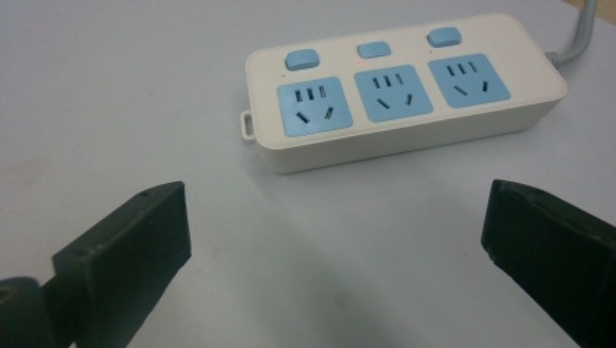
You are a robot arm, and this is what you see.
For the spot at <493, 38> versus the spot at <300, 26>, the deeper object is the spot at <300, 26>.
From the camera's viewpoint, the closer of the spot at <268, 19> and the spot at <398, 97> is the spot at <398, 97>.
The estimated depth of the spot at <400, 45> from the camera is 18.0 centimetres.
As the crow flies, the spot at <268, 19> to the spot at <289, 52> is 8.1 centimetres.
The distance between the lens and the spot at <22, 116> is 20.1 centimetres.
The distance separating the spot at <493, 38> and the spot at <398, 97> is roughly 7.3 centimetres.
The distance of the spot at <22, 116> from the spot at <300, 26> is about 19.4 centimetres.
